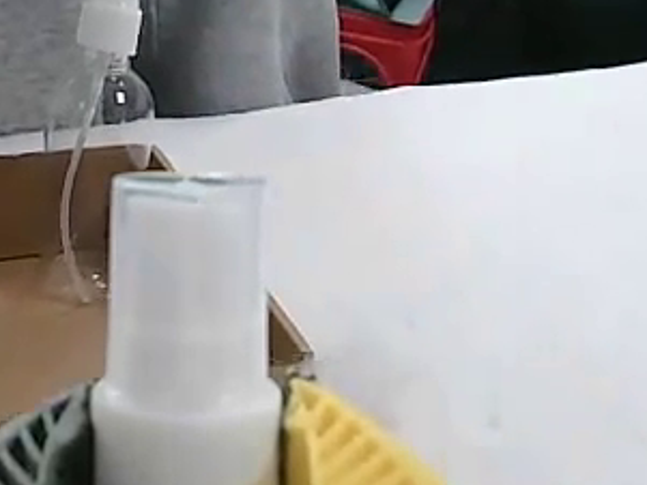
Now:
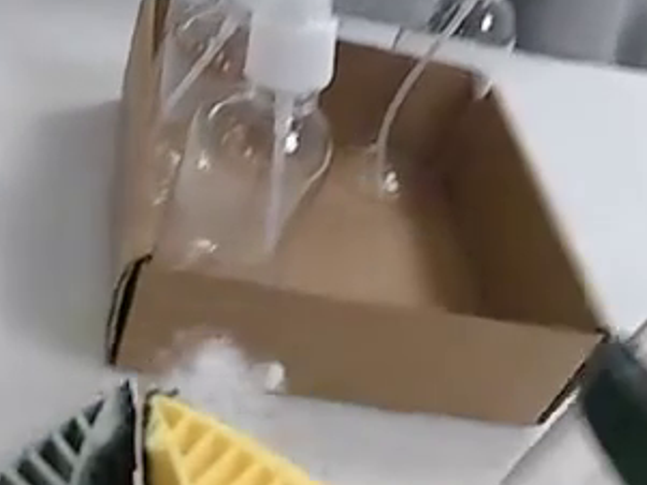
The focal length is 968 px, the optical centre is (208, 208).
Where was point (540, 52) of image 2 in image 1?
[215, 111]
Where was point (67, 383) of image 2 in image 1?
out of view
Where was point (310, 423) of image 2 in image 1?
out of view
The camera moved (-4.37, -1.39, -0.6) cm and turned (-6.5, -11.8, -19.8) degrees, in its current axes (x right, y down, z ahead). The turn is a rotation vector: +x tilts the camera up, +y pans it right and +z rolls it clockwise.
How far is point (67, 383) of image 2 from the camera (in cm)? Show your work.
Match in image 1: out of view, so can't triangulate
Estimated depth ≈ 30.5 cm
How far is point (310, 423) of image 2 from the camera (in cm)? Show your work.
Match in image 1: out of view, so can't triangulate
Estimated depth ≈ 31.5 cm
